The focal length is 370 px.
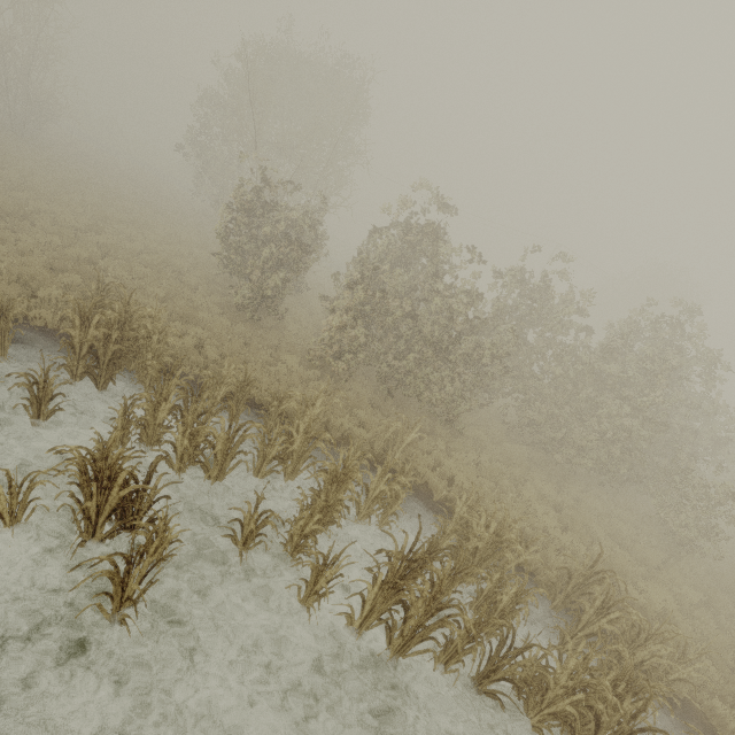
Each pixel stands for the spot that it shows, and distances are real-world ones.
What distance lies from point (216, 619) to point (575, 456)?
12603mm

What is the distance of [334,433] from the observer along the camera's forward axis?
960cm

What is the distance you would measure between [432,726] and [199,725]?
122 inches

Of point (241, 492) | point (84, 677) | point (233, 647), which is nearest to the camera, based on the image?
point (84, 677)

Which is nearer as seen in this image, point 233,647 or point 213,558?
point 233,647

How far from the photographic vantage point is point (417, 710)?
518 cm

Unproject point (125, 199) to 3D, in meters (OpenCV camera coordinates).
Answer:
(-14.24, -9.91, 21.64)

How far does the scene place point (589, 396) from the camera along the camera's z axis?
46.2ft

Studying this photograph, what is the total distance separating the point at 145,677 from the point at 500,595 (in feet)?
17.0

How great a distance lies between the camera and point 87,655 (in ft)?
14.0

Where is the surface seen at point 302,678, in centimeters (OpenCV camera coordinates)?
(-87, 418, 494)

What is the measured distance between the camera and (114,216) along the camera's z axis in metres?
18.0

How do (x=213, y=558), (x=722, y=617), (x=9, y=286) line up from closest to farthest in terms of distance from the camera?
(x=213, y=558) → (x=9, y=286) → (x=722, y=617)

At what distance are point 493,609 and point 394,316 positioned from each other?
7618 millimetres

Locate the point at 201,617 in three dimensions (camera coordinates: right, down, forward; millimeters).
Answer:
(-2284, 3438, 5059)

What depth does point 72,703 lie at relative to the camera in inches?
154

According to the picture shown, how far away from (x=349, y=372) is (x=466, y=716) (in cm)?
863

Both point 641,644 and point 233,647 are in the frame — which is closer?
point 233,647

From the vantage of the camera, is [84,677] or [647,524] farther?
[647,524]

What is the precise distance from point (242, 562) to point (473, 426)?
1014 centimetres

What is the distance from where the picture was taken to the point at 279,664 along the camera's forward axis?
4.97 metres

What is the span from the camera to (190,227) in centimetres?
2153

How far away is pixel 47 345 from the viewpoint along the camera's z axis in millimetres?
8062
